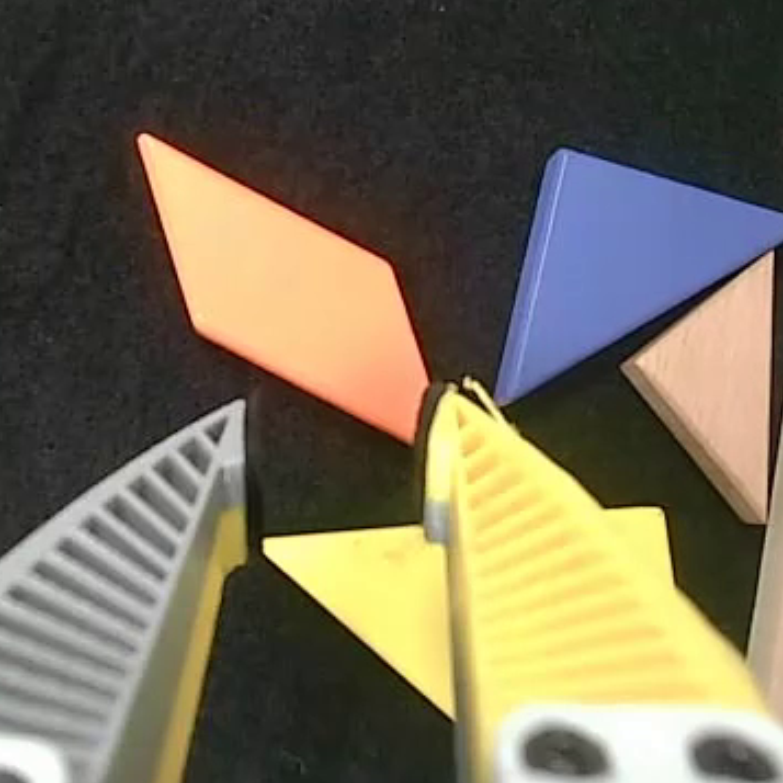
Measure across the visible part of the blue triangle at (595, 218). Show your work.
Physical span ≈ 3.3 cm
Edge pixels: (556, 151), (653, 316)
Apparent span = √((653 - 556)² + (316 - 151)²) = 191 px
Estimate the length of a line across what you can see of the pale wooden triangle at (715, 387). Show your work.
Physical span ≈ 2.3 cm
Edge pixels: (634, 386), (770, 389)
Apparent span = √((770 - 634)² + (389 - 386)²) = 136 px
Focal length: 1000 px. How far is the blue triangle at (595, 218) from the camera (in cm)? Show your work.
Depth = focal length × physical span / apparent span = 1000 × 3.3 / 191 = 17.3 cm
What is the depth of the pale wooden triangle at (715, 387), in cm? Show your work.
Depth = focal length × physical span / apparent span = 1000 × 2.3 / 136 = 16.9 cm
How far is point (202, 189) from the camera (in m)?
0.17
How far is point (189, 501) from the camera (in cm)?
11.3
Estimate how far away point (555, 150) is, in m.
0.18
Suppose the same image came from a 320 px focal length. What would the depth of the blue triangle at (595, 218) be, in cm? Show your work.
Depth = focal length × physical span / apparent span = 320 × 3.3 / 191 = 5.5 cm
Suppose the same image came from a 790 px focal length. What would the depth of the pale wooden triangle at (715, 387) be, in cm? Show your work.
Depth = focal length × physical span / apparent span = 790 × 2.3 / 136 = 13.4 cm
